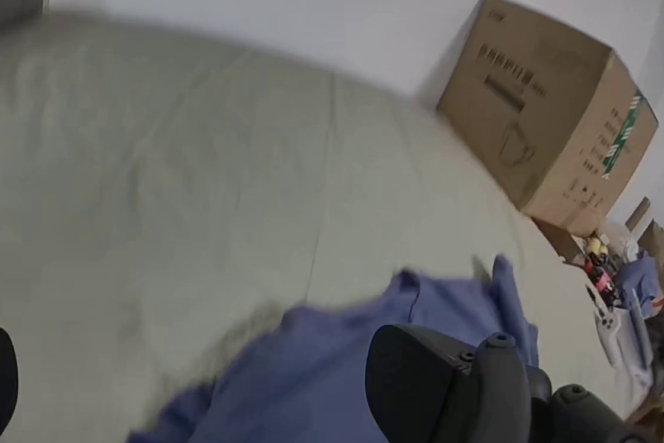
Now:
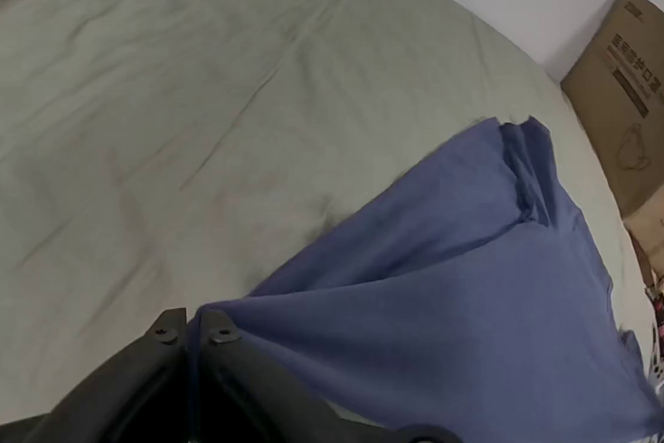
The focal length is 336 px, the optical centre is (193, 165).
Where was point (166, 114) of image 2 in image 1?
[22, 247]
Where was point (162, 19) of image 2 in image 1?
[22, 160]
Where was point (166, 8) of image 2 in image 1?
[27, 148]
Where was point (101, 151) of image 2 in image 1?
out of view
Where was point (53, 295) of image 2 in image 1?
out of view
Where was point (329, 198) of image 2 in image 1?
[143, 295]
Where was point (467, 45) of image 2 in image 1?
[318, 111]
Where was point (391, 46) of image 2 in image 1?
[227, 140]
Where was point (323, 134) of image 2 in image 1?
[143, 243]
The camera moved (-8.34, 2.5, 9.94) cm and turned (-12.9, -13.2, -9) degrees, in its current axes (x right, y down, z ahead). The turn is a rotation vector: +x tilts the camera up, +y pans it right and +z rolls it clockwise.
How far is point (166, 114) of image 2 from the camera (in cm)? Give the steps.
Same point in image 1: (22, 247)
Lens distortion: too large to triangulate
Depth by eye ≈ 25.0 cm
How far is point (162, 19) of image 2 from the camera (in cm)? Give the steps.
Same point in image 1: (22, 160)
Lens distortion: too large to triangulate
Depth by eye ≈ 33.3 cm
